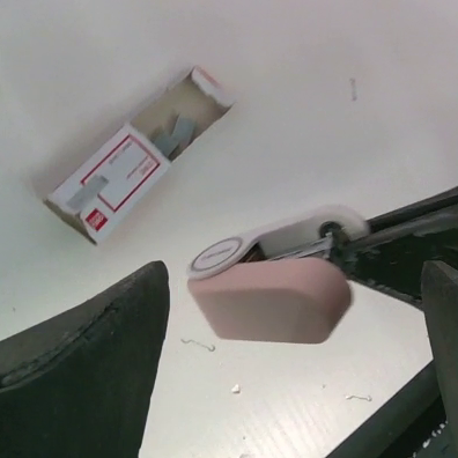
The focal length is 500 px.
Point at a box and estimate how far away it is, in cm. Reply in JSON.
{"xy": [98, 194], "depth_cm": 28.6}
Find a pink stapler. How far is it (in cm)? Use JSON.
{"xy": [268, 287], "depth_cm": 15.6}
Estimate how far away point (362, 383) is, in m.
0.350
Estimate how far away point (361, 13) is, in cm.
44.6
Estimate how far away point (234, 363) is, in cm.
31.2
